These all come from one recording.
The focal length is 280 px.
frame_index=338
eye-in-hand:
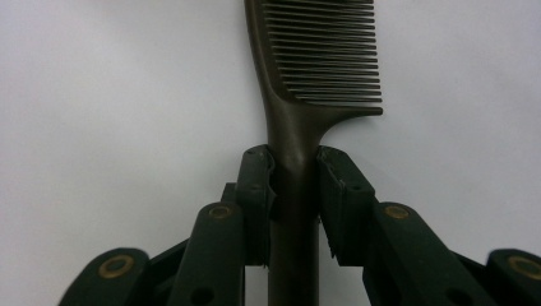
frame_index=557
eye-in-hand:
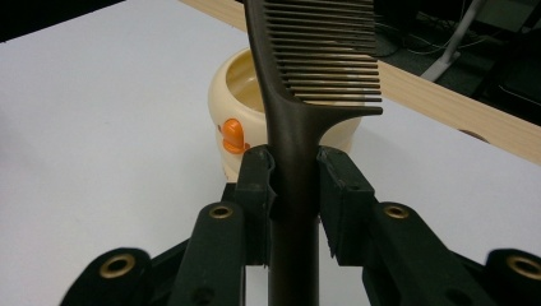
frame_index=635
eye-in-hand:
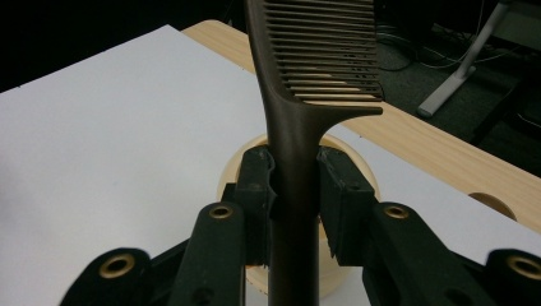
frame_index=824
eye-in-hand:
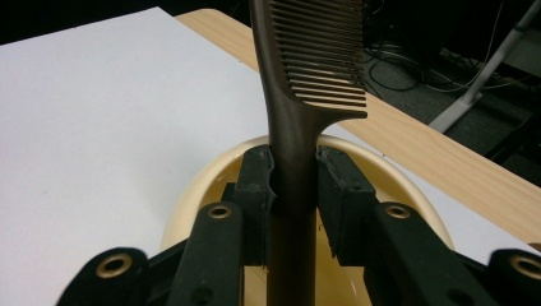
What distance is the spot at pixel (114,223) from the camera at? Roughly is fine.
Depth: 192 mm.
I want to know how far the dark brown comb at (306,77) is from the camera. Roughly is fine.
Maybe 108 mm.
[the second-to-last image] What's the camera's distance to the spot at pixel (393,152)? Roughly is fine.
It's about 333 mm away.
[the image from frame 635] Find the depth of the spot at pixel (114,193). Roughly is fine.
279 mm or so.
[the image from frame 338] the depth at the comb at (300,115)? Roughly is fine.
About 85 mm from the camera.
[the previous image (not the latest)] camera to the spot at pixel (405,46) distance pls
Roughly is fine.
That's 1637 mm.
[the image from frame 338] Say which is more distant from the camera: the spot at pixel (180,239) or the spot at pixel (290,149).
The more distant is the spot at pixel (180,239).
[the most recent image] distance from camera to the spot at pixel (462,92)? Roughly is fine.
It's roughly 1444 mm from the lens.
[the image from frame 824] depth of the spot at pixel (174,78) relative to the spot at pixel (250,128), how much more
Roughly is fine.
Around 47 mm deeper.
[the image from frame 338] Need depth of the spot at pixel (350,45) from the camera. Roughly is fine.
Approximately 91 mm.
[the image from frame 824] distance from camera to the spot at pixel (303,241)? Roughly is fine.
Somewhere near 97 mm.
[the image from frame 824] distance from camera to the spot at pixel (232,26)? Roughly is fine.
Estimated at 441 mm.
